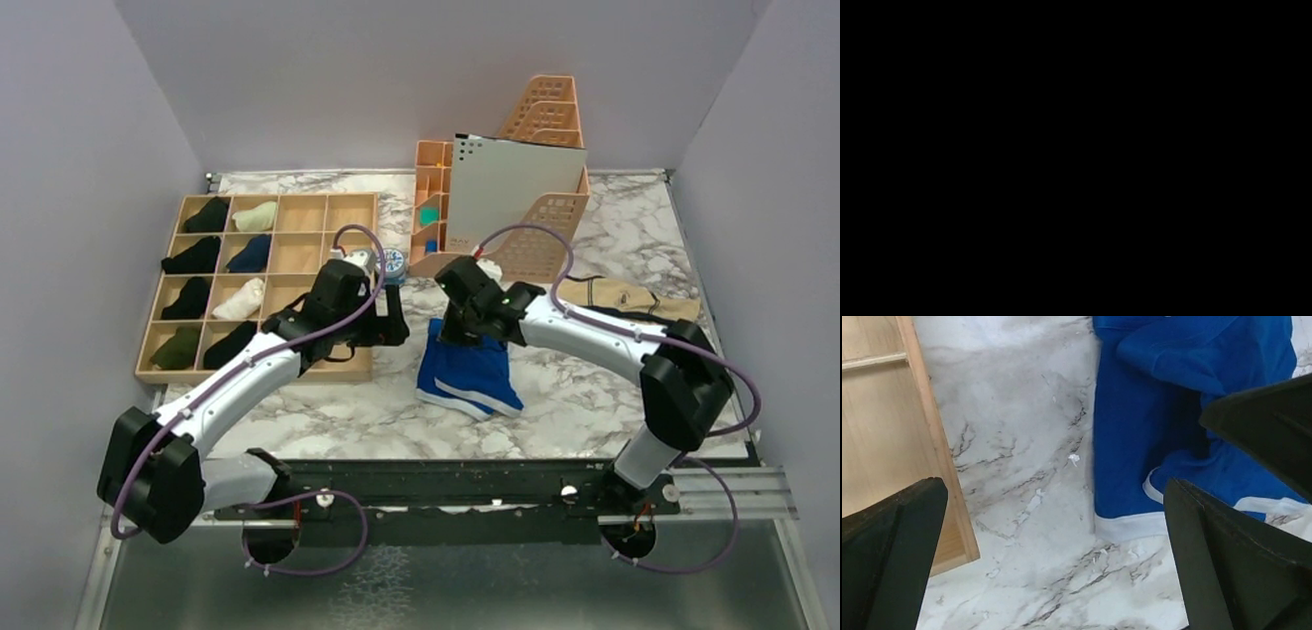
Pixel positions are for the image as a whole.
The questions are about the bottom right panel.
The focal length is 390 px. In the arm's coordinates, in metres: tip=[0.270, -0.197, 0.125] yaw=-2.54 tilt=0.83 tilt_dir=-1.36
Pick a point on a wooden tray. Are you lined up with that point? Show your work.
Wooden tray: pixel (921, 395)
Where the gripper would land if lowered straight down: (995, 449)
Gap right in the picture ≈ -0.044 m
Gap up in the picture ≈ 0.036 m
Picture right, in the arm's axes = (cos(yaw), sin(yaw)) = (cos(-2.54), sin(-2.54)) = (-0.824, -0.566)
Picture up, in the arm's axes = (-sin(yaw), cos(yaw)) = (0.566, -0.824)
Move = gap right × picture right + gap up × picture up = -0.044 × (-0.824, -0.566) + 0.036 × (0.566, -0.824) = (0.057, -0.005) m
Target = tip + move = (0.270, -0.197) + (0.057, -0.005) = (0.327, -0.202) m
Distance to move = √(0.057² + (-0.005)²) = 0.057 m
Lined up (within 0.02 m)? 0.057 ≥ 0.02, so no
